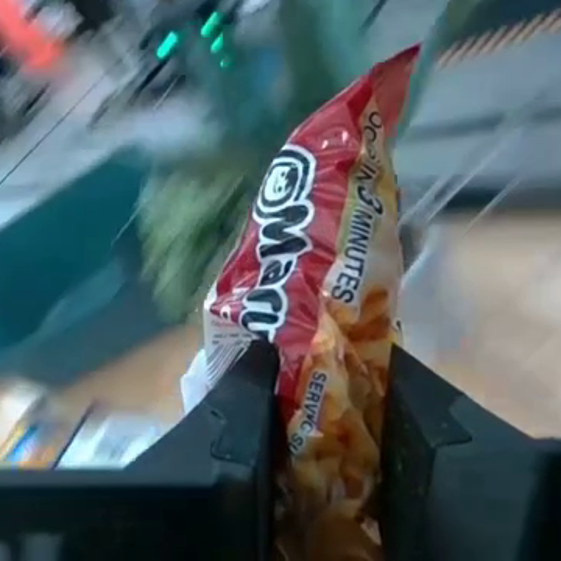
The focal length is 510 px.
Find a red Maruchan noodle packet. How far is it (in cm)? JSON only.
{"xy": [303, 295], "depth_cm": 8.6}
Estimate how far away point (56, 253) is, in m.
0.60
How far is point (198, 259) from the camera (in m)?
0.35
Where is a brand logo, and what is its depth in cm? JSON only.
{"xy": [282, 208], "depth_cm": 9.7}
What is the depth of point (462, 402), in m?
0.07
